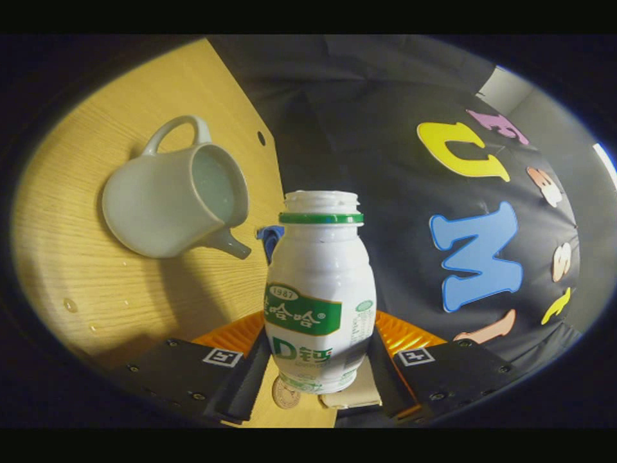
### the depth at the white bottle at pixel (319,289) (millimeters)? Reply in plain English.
The range from the camera to the white bottle at pixel (319,289) is 79 millimeters.

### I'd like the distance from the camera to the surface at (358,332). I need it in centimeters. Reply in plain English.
The depth of the surface at (358,332) is 8.6 centimeters.

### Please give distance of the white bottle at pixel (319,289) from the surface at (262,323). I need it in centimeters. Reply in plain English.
A straight line from the white bottle at pixel (319,289) to the surface at (262,323) would be 6.1 centimeters long.

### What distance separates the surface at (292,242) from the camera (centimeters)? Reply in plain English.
The range from the camera to the surface at (292,242) is 8.8 centimeters.

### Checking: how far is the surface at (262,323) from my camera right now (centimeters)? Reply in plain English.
In camera coordinates, the surface at (262,323) has a depth of 11.0 centimeters.

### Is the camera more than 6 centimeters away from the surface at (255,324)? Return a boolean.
True

